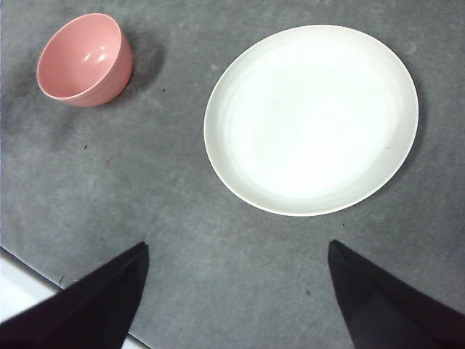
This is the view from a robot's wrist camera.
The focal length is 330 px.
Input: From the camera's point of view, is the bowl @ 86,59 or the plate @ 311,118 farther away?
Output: Between the plate @ 311,118 and the bowl @ 86,59, the greater distance from the camera belongs to the bowl.
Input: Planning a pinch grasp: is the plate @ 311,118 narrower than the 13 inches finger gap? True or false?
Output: true
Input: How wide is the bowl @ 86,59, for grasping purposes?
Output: The physical width of the bowl @ 86,59 comes out to 11.8 centimeters.
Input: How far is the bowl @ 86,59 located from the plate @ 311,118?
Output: distance from the bowl @ 86,59 to the plate @ 311,118 is roughly 31.3 centimeters
